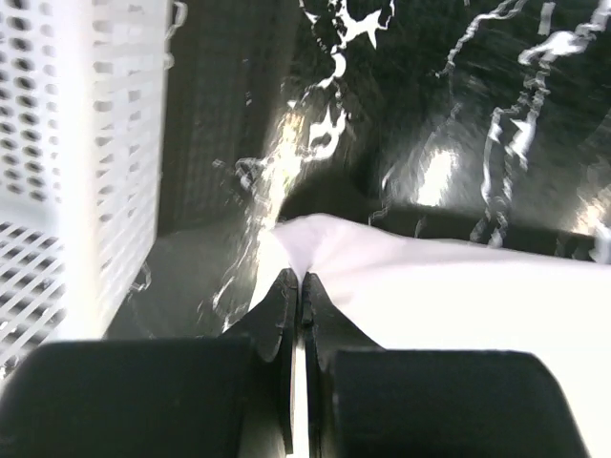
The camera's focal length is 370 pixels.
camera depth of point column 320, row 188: 19.8 centimeters
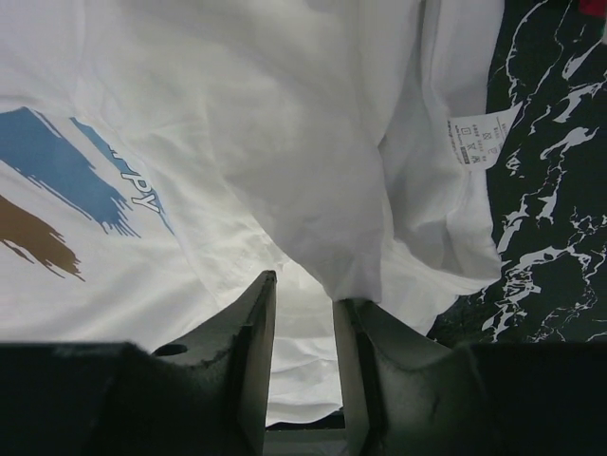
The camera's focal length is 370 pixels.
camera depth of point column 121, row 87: 12.2 centimeters
